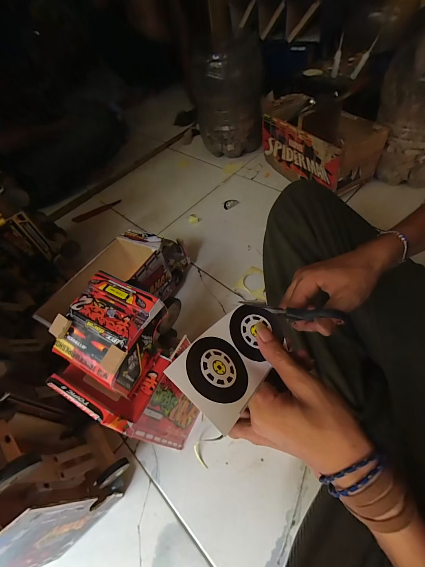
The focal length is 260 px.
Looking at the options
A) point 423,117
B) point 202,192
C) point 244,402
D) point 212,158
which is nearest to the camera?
point 244,402

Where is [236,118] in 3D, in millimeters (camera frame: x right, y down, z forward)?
(86, -584, 936)

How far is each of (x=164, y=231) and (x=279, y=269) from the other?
473 millimetres

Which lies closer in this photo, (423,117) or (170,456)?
(170,456)

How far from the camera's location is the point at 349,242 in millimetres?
454

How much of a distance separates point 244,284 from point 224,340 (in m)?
0.449

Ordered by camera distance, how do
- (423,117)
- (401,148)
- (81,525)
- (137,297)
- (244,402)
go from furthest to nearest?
(401,148) > (423,117) > (81,525) > (137,297) > (244,402)

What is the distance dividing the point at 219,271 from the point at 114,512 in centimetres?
54.4

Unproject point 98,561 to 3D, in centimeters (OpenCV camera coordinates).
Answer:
(-18.4, 44.9, 42.6)

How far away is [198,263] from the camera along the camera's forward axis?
75.6 cm

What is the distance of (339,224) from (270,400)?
0.360 metres

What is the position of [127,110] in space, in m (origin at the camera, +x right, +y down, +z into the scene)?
(-0.369, -0.745, 1.141)

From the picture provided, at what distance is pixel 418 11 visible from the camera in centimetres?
100.8

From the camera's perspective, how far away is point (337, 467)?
7.84 inches

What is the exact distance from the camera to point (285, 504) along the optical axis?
0.434 meters

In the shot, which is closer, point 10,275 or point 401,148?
point 10,275

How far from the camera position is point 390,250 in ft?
1.015

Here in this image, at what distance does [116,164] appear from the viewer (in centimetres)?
105.2

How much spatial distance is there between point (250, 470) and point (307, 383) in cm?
34.7

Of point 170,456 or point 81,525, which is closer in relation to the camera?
point 81,525

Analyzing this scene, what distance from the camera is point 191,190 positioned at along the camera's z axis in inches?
36.10

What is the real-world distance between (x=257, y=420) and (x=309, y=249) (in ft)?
1.065

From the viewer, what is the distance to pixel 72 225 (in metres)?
0.934
